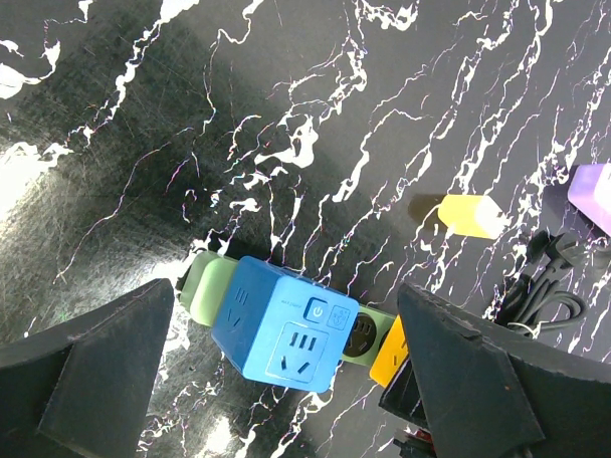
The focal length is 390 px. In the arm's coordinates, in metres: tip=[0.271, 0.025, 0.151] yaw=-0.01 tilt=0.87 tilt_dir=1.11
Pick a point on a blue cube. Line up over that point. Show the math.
Blue cube: at (283, 325)
Spot straight below the gripper: (193, 248)
Error right in the image ≈ 0.025 m
Error up in the image ≈ -0.032 m
Image right, in the arm's axes = (cos(yaw), sin(yaw)) = (cos(-0.01), sin(-0.01)) = (1.000, -0.010)
Image up, in the arm's axes = (-sin(yaw), cos(yaw)) = (0.010, 1.000)
Move = error right × image right + error up × image up = 0.025 × (1.000, -0.010) + (-0.032) × (0.010, 1.000) = (0.025, -0.032) m
Goal = tip + move = (0.271, 0.025) + (0.025, -0.032) = (0.296, -0.007) m
Distance to move = √(0.025² + (-0.032)²) = 0.041 m
Lined up before moving (within 0.02 m)? 0.041 ≥ 0.02, so no
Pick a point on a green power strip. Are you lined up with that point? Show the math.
Green power strip: at (212, 270)
Spot straight below the gripper: (193, 248)
Error right in the image ≈ 0.005 m
Error up in the image ≈ -0.011 m
Image right, in the arm's axes = (cos(yaw), sin(yaw)) = (cos(-0.01), sin(-0.01)) = (1.000, -0.010)
Image up, in the arm's axes = (-sin(yaw), cos(yaw)) = (0.010, 1.000)
Move = error right × image right + error up × image up = 0.005 × (1.000, -0.010) + (-0.011) × (0.010, 1.000) = (0.005, -0.011) m
Goal = tip + move = (0.271, 0.025) + (0.005, -0.011) = (0.276, 0.014) m
Distance to move = √(0.005² + (-0.011)²) = 0.012 m
Lined up (within 0.02 m)? 0.012 < 0.02, so yes
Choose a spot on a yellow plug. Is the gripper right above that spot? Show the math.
Yellow plug: at (393, 353)
Spot straight below the gripper: (193, 248)
Error right in the image ≈ 0.138 m
Error up in the image ≈ -0.080 m
Image right, in the arm's axes = (cos(yaw), sin(yaw)) = (cos(-0.01), sin(-0.01)) = (1.000, -0.010)
Image up, in the arm's axes = (-sin(yaw), cos(yaw)) = (0.010, 1.000)
Move = error right × image right + error up × image up = 0.138 × (1.000, -0.010) + (-0.080) × (0.010, 1.000) = (0.137, -0.081) m
Goal = tip + move = (0.271, 0.025) + (0.137, -0.081) = (0.408, -0.056) m
Distance to move = √(0.137² + (-0.081)²) = 0.159 m
Lined up (within 0.02 m)? 0.159 ≥ 0.02, so no
